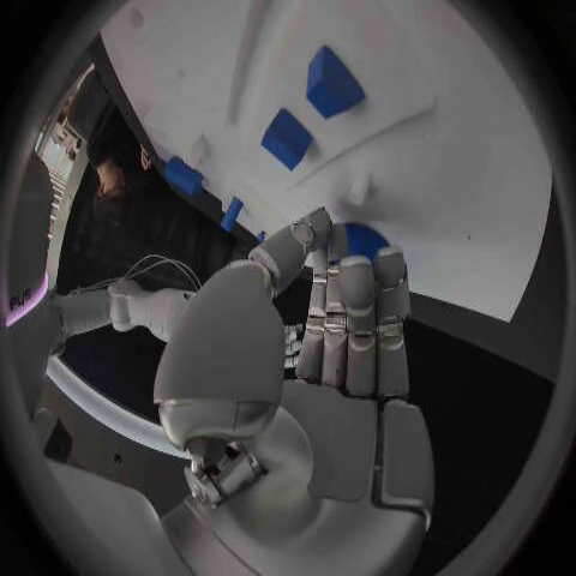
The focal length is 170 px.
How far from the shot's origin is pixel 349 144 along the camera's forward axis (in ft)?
0.214

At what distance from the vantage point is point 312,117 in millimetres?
62

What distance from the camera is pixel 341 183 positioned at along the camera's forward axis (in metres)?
0.101

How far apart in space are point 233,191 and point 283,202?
0.298ft

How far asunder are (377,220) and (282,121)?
0.286 feet

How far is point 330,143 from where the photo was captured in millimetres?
71

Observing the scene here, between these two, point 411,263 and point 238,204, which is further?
point 238,204

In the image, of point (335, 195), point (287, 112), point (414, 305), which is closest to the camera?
point (287, 112)

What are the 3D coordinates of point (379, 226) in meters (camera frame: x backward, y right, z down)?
(-0.114, 0.070, -0.040)

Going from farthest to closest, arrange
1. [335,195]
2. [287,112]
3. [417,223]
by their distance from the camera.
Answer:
[335,195] > [417,223] > [287,112]

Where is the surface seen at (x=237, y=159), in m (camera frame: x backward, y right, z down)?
(-0.136, -0.053, -0.102)

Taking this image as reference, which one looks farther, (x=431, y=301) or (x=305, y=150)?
(x=431, y=301)

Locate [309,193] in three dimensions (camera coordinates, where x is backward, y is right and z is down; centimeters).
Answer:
(-13.3, 1.6, -6.6)

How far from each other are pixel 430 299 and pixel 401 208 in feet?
0.362

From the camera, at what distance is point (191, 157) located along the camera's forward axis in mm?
135

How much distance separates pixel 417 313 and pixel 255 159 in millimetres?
238

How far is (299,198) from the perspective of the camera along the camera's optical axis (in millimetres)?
147

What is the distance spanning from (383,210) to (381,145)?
0.146 feet

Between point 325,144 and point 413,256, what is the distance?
101mm

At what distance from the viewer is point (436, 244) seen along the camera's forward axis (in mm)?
87

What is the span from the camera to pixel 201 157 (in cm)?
14.7

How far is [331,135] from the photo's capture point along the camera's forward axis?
2.59 inches

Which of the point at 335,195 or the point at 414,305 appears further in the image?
the point at 414,305
